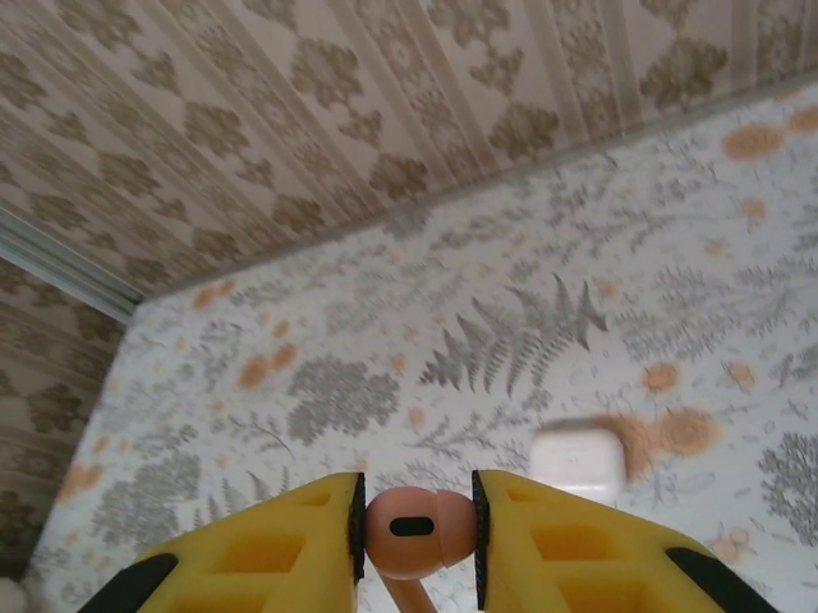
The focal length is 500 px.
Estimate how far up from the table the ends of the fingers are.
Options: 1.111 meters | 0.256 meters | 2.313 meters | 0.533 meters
0.256 meters
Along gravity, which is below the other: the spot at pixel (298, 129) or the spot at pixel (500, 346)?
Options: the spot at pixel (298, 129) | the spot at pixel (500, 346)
the spot at pixel (500, 346)
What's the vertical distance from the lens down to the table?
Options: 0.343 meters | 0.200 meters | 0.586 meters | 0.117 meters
0.343 meters
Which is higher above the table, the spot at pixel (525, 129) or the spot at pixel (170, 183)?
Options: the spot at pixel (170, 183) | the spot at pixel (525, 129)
the spot at pixel (170, 183)
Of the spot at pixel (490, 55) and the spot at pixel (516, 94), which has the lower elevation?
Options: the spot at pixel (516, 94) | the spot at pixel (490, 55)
the spot at pixel (516, 94)
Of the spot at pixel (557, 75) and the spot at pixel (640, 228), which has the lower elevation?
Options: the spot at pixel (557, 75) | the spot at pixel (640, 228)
the spot at pixel (640, 228)
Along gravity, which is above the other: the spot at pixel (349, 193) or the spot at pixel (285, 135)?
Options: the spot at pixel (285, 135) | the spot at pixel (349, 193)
the spot at pixel (285, 135)
